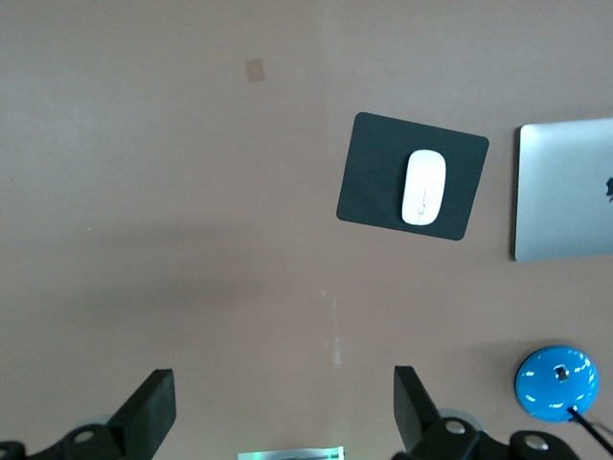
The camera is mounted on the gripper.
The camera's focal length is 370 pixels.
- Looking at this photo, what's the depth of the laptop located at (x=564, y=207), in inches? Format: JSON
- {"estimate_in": 22.6}
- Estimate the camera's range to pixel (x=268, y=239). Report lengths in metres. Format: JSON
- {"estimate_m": 0.579}
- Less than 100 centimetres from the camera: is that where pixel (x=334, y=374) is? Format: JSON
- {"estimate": true}
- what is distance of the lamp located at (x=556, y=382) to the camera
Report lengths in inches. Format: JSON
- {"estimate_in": 24.7}
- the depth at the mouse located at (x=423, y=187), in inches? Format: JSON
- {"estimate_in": 21.7}
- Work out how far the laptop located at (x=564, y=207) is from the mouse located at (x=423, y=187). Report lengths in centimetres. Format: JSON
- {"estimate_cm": 23.1}
